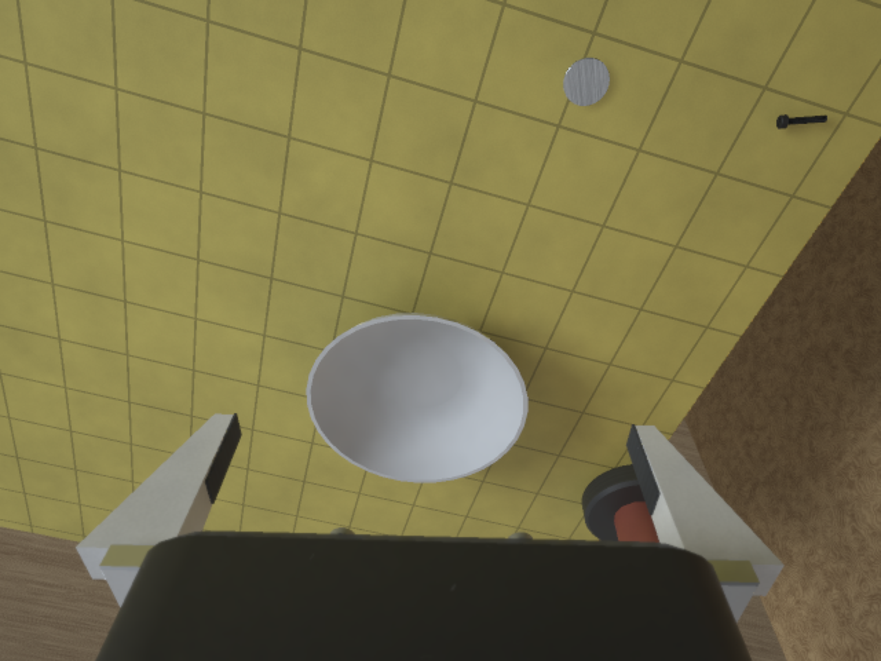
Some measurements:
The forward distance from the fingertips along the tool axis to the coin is 23 cm.
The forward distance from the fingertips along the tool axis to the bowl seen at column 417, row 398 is 23 cm.
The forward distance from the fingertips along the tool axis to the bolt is 22 cm.
